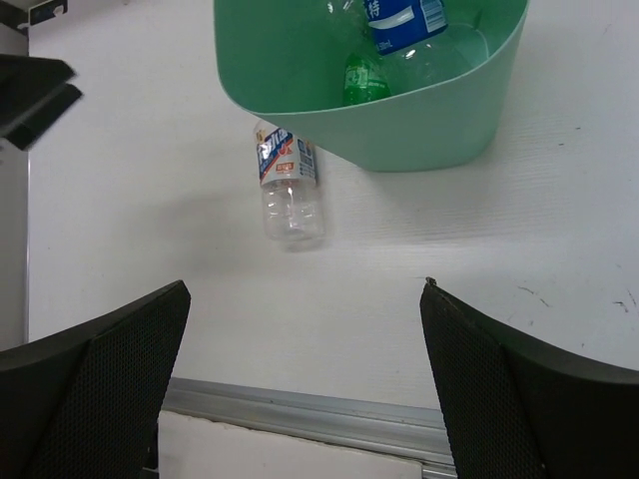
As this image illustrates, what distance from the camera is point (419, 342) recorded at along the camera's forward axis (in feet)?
1.541

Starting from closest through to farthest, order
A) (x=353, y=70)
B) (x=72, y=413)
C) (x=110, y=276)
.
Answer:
(x=72, y=413) < (x=353, y=70) < (x=110, y=276)

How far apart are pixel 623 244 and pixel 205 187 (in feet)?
1.750

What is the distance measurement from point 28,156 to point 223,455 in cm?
68.5

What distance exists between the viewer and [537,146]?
424 mm

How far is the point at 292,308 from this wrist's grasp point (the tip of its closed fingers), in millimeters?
394

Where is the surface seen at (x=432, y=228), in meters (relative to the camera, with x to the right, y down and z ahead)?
(0.135, -0.021, 0.467)

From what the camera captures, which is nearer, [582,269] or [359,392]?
[582,269]

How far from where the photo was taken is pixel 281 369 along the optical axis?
54.1 centimetres

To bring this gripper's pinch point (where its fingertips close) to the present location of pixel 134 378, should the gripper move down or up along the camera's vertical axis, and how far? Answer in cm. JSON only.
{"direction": "down", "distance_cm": 2.0}

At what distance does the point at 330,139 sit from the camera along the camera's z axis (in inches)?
12.01

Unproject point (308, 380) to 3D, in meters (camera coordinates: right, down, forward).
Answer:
(-0.016, 0.182, 0.525)

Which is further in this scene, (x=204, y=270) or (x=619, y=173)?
(x=204, y=270)

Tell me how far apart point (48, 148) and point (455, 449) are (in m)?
0.883

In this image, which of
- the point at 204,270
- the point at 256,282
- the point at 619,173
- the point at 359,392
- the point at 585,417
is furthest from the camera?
the point at 204,270

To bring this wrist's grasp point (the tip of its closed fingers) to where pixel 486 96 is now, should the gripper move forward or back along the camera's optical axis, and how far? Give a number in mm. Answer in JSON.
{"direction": "forward", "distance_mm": 112}

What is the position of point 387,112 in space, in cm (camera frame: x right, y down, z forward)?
(4.3, -8.5, 24.9)

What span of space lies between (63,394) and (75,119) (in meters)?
0.801

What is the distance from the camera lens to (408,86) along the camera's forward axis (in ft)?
1.511

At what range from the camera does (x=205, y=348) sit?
1.942ft

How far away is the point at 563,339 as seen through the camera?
0.411 m

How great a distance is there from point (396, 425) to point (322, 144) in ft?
1.157

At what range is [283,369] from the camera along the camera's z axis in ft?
1.769

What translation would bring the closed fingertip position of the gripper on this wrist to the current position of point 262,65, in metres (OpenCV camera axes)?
(-0.041, -0.165, 0.171)

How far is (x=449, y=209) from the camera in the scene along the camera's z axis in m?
0.459

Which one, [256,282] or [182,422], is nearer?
[256,282]

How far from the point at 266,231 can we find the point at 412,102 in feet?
0.988
